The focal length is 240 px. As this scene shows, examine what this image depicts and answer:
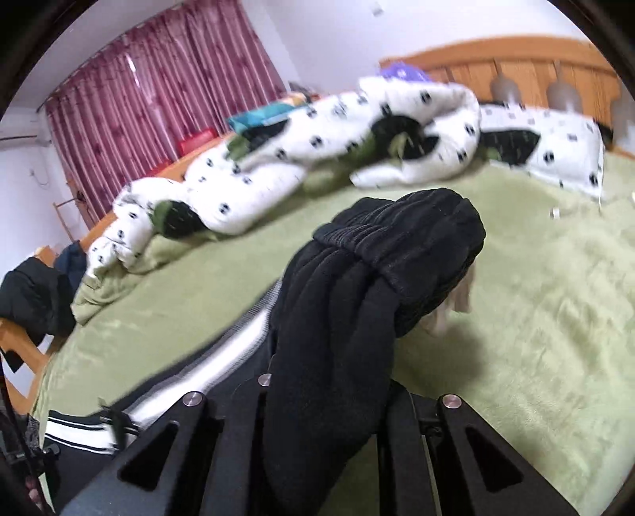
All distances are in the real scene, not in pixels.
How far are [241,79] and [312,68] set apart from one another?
69.1 centimetres

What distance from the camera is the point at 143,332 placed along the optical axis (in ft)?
1.221

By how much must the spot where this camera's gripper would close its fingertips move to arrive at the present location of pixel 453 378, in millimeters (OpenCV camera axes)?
(99, 46, 25)

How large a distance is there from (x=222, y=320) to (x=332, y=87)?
1.940 metres

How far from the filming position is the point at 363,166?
530 mm

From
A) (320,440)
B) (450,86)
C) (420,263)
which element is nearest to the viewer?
(320,440)

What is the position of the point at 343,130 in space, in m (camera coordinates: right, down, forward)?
(0.048, -0.318, 0.491)

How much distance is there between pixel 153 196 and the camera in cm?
56.9

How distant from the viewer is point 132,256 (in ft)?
1.885

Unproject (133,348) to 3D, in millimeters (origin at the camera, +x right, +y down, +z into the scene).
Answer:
(-355, 147, 343)

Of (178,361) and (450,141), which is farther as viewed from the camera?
(450,141)

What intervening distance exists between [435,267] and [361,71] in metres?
1.641

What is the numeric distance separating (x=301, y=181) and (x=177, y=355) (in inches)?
17.69

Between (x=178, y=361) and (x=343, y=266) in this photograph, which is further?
(x=178, y=361)

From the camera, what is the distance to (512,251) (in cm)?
22.2

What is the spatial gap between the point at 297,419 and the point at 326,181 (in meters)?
0.555

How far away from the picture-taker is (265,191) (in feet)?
1.747

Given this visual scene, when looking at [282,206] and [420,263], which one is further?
[282,206]

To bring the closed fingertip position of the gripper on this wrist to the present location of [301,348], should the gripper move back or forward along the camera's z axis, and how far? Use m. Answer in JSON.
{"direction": "back", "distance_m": 0.054}

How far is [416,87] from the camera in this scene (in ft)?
1.303

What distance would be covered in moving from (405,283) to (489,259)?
220 mm

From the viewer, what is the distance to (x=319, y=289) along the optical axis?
0.281 feet

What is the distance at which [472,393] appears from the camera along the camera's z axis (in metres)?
0.138

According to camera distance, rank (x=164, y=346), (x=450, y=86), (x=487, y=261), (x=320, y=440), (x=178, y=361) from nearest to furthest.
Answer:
(x=320, y=440)
(x=487, y=261)
(x=178, y=361)
(x=164, y=346)
(x=450, y=86)

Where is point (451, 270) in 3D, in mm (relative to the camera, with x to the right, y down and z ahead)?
(49, 0, 83)

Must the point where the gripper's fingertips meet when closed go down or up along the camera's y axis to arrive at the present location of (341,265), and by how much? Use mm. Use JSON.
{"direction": "up", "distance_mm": 38}

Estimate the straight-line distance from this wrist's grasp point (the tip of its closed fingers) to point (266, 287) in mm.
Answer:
238
